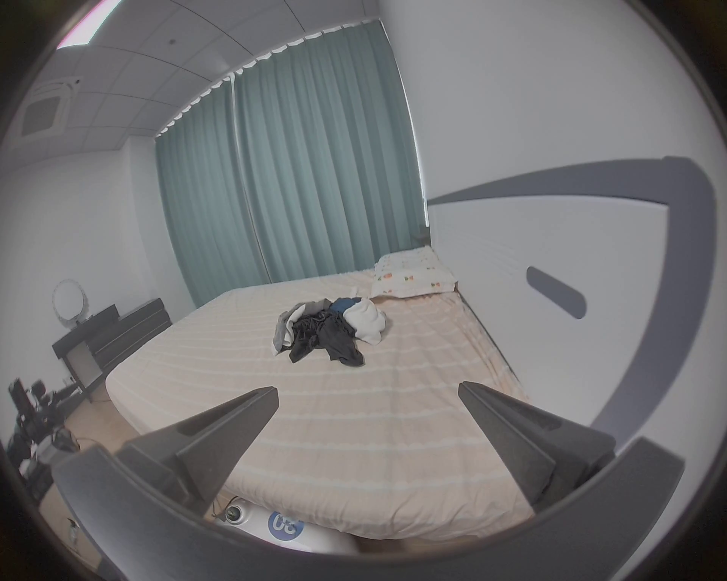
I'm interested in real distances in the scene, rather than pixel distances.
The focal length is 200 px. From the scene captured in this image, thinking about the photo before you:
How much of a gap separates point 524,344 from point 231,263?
2.660 metres

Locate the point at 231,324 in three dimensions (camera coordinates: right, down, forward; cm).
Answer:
(-77.7, 19.9, 102.7)

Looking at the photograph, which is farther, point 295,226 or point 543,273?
point 295,226

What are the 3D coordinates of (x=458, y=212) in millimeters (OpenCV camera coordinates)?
(368, -298, 676)

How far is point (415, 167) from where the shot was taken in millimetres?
1511

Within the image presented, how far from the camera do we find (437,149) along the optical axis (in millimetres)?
816

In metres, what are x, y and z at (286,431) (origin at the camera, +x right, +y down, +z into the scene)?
(-0.180, 0.335, 0.390)

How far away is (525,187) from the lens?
268 mm

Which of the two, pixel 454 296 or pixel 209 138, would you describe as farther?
pixel 209 138

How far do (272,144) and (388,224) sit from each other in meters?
1.408

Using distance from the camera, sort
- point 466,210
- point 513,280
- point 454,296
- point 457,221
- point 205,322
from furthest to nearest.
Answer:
point 205,322 > point 454,296 > point 457,221 > point 466,210 > point 513,280

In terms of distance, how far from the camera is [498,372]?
41.3 centimetres

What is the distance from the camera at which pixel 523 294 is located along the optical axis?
1.093 feet

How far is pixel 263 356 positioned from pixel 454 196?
0.977 meters

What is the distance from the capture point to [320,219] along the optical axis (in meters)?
1.794

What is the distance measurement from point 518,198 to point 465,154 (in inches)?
13.59

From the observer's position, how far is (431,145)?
90.4cm

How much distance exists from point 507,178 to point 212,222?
8.912 feet

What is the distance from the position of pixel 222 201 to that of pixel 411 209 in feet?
6.721

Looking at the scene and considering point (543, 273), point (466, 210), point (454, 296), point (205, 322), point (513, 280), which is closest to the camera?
point (543, 273)

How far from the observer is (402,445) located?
0.324 m

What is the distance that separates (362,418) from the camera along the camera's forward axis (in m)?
0.403

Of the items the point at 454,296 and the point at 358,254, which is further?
the point at 358,254
